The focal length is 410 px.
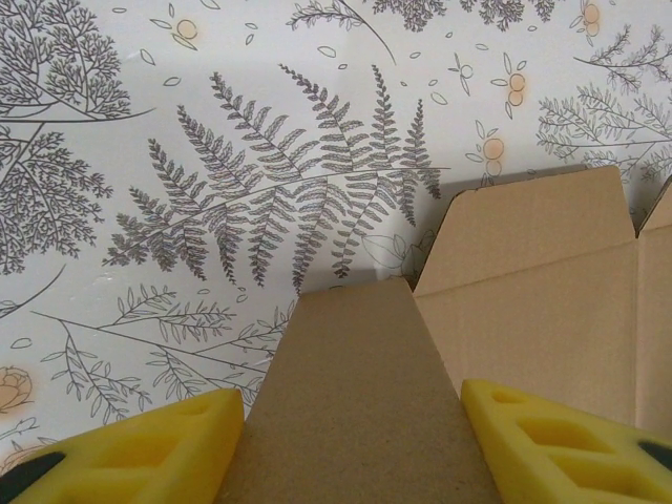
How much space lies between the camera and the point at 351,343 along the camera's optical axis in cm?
11.7

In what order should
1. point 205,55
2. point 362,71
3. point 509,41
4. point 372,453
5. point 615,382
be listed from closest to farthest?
point 372,453, point 205,55, point 362,71, point 509,41, point 615,382

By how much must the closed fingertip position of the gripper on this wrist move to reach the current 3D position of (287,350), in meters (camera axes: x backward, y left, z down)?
(-0.024, 0.017, -0.006)

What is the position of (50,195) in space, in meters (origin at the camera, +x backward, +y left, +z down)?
(-0.157, 0.112, -0.022)

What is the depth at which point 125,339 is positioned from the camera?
0.568 feet

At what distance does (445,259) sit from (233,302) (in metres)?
0.098

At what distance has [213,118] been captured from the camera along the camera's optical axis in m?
0.171

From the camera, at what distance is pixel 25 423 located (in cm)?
16.6

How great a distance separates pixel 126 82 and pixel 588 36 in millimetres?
238

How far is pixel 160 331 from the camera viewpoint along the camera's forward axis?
0.581ft

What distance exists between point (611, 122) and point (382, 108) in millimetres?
147

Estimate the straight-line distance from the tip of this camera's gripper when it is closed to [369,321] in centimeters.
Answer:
4.3

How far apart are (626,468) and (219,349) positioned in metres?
0.161

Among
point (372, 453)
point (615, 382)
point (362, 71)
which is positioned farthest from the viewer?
point (615, 382)

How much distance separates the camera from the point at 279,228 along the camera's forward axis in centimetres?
18.7

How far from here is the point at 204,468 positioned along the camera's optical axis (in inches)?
2.66

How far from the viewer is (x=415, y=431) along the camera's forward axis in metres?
0.075

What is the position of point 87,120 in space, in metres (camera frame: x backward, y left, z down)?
(-0.157, 0.098, -0.051)

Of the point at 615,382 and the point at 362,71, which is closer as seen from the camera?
the point at 362,71

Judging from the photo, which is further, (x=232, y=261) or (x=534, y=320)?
(x=534, y=320)

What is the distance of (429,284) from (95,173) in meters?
0.147

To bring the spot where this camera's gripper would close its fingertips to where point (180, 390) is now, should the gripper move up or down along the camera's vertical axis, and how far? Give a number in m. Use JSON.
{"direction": "down", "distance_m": 0.028}

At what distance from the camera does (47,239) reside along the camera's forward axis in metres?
0.159

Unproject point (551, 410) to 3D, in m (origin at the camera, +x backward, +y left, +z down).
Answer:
(-0.074, -0.039, 0.029)

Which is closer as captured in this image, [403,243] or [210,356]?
[210,356]

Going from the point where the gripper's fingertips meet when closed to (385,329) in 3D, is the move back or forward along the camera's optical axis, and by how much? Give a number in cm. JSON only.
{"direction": "forward", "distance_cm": 3.2}

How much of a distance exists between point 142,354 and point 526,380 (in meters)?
0.184
